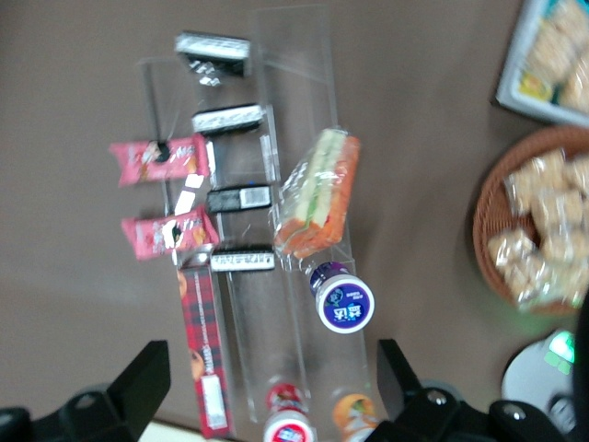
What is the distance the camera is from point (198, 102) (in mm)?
522

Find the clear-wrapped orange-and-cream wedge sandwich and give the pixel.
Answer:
(317, 195)

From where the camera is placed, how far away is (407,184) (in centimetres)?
56.7

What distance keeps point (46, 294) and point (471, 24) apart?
77.4 centimetres

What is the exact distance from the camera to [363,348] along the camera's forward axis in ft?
1.903

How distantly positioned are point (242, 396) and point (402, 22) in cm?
63.4

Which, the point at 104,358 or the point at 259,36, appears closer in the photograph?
the point at 259,36

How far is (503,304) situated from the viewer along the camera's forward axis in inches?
23.91

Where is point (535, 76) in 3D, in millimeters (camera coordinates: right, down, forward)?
(345, -211, 512)

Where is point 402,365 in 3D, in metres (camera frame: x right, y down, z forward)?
(0.034, 0.048, 0.117)

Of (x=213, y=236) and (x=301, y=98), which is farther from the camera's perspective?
(x=301, y=98)

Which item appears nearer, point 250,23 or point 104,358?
point 250,23

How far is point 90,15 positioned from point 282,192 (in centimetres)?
38.9

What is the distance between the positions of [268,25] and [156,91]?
19.0 cm

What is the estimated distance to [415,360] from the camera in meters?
0.606

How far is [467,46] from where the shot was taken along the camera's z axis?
0.547 m

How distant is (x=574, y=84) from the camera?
20.03 inches

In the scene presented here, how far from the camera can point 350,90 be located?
54.1cm
